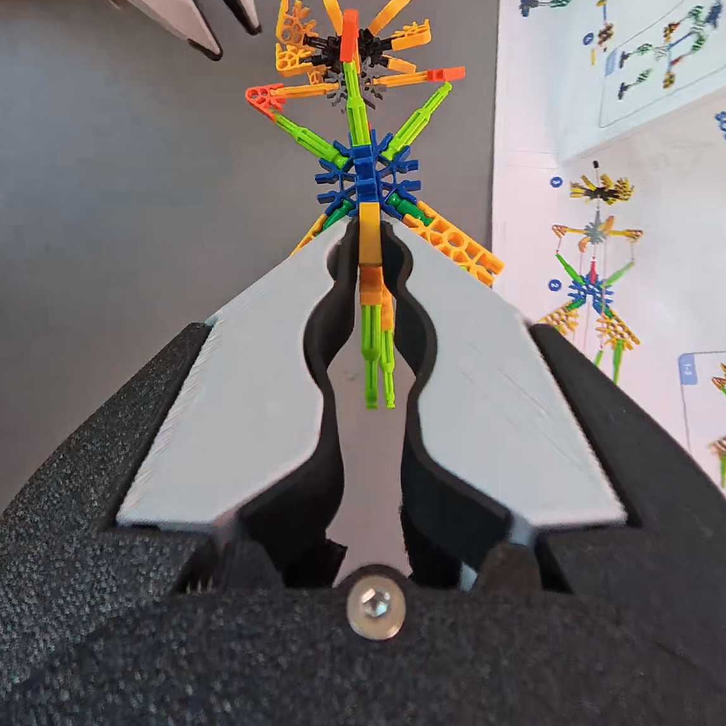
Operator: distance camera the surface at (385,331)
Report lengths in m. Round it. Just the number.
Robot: 0.16
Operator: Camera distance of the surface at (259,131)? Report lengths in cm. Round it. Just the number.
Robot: 28
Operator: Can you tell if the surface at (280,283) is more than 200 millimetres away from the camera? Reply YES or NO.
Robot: NO.
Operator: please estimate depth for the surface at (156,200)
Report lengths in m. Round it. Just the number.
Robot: 0.29
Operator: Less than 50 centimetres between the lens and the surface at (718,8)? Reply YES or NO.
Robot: YES.
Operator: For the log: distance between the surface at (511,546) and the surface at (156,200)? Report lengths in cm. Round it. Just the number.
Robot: 29
